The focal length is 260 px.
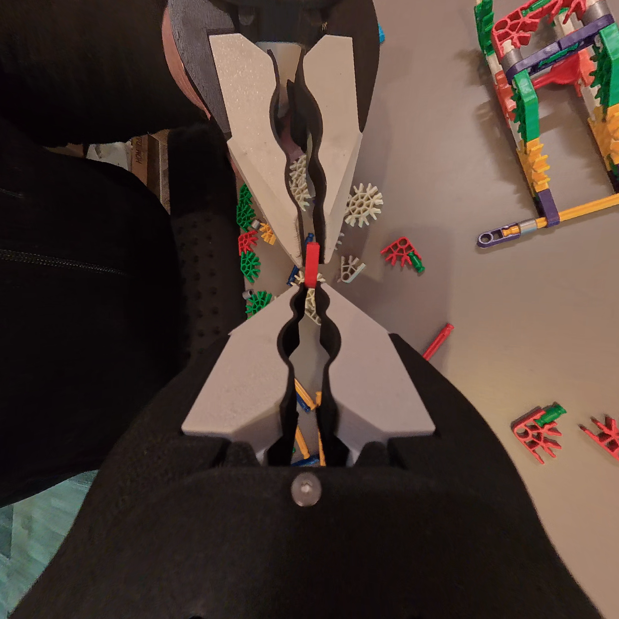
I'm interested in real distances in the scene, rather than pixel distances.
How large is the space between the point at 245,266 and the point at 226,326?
0.226ft

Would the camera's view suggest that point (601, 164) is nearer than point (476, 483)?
No

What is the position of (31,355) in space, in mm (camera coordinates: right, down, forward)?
(-207, 34, 194)

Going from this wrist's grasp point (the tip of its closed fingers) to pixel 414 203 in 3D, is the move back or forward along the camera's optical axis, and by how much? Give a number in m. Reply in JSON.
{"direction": "forward", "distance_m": 0.062}

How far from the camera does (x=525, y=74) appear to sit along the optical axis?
0.498 feet

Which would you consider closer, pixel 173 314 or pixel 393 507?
pixel 393 507

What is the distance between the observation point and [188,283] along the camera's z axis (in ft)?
0.994

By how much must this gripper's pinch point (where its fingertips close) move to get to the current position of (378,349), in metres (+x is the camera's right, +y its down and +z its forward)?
(0.023, 0.029, -0.065)

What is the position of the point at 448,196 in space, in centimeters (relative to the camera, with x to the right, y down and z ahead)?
(10.9, -8.8, 20.3)

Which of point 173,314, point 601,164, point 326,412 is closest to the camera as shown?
point 326,412

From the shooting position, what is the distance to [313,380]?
24.3 centimetres

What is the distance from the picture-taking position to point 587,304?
16.1 cm

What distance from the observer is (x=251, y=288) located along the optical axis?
287 millimetres

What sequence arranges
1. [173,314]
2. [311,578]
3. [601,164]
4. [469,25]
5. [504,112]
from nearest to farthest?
[311,578] < [601,164] < [504,112] < [469,25] < [173,314]

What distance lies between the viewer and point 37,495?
254.0cm

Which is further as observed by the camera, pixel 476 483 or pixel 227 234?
pixel 227 234

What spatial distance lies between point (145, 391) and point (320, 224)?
0.263 metres

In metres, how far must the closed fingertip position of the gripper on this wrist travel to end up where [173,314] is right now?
0.231

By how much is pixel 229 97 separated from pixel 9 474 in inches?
11.77

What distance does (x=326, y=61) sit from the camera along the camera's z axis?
0.119 m

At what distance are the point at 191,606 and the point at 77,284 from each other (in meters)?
0.267

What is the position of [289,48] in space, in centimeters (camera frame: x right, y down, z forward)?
(-1.1, -13.7, 13.6)

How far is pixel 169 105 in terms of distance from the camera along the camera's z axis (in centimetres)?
25.0

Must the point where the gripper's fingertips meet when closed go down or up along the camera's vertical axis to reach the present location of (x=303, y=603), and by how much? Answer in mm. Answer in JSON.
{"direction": "down", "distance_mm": 57}

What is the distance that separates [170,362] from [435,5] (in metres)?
0.423

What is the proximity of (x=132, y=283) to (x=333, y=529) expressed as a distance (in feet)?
0.976

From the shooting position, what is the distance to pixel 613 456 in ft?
0.483
